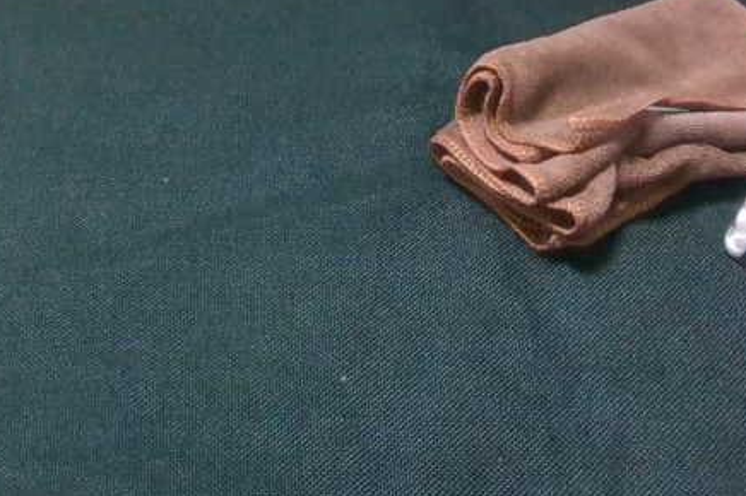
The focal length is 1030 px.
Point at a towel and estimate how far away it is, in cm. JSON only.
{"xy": [584, 122], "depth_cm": 43.0}
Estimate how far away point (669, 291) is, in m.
0.439
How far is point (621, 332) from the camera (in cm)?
42.9
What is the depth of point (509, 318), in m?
0.432
